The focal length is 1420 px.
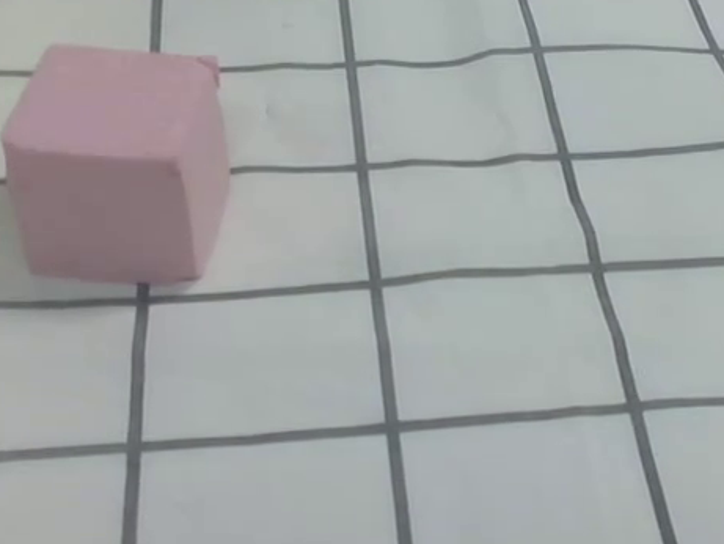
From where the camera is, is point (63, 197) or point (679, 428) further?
point (63, 197)

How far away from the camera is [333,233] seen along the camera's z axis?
31.5cm

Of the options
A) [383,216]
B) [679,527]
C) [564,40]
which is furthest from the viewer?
[564,40]

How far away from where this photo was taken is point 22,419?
279 millimetres

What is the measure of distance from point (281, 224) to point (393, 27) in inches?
3.22

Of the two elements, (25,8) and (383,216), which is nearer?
(383,216)

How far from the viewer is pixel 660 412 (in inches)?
10.76

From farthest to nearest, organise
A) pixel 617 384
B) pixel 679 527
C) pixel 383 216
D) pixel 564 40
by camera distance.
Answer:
1. pixel 564 40
2. pixel 383 216
3. pixel 617 384
4. pixel 679 527

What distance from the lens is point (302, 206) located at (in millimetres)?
322

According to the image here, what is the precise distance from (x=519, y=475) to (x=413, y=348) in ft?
0.128

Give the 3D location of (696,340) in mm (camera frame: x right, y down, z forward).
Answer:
(69, 14, 287)

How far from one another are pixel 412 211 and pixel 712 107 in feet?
0.275

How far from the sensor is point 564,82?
35.5 cm

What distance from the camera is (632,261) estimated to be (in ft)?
1.003

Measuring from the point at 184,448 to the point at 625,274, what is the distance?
100mm

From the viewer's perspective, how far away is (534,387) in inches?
10.98

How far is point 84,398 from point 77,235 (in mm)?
36

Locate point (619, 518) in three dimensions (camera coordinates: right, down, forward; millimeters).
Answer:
(47, 45, 255)

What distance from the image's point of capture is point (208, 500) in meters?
0.262

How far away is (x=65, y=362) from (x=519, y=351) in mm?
90

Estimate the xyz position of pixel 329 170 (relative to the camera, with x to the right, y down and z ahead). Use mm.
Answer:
(-7, -23, 332)

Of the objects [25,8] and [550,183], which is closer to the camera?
[550,183]

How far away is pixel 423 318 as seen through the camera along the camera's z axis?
29.5 cm
